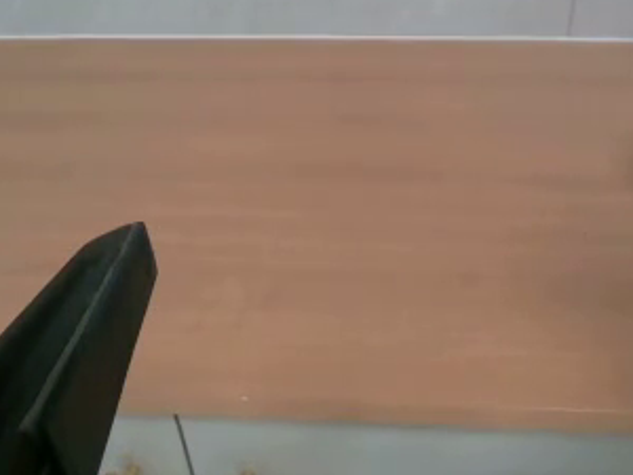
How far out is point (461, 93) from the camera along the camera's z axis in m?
0.74

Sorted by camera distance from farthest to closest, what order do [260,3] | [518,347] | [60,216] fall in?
1. [260,3]
2. [60,216]
3. [518,347]

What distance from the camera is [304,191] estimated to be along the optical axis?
0.57 m

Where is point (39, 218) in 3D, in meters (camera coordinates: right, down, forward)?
(-0.216, -0.014, 0.546)

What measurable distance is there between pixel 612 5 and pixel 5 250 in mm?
751

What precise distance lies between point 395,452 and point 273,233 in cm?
18.7

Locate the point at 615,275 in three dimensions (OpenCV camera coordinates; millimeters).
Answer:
(208, 26, 458)

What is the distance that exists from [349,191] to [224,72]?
1.030 ft

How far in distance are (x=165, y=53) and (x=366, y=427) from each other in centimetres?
61.3

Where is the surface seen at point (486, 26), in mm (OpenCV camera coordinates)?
(220, -272, 876)

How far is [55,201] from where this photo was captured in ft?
1.86

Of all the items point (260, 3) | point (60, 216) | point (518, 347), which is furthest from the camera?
point (260, 3)

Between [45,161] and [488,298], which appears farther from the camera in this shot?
[45,161]

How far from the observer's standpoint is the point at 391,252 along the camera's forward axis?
0.49m

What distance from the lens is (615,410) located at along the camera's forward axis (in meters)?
0.36

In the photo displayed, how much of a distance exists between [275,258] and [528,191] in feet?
0.74

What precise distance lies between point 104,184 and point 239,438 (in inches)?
10.62

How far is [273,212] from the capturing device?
54.2 cm

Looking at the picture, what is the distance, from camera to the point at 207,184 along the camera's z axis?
0.58 metres

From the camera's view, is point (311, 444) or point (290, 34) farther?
point (290, 34)

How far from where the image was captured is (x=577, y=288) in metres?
0.45

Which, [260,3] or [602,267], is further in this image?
[260,3]

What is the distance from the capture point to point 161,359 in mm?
405
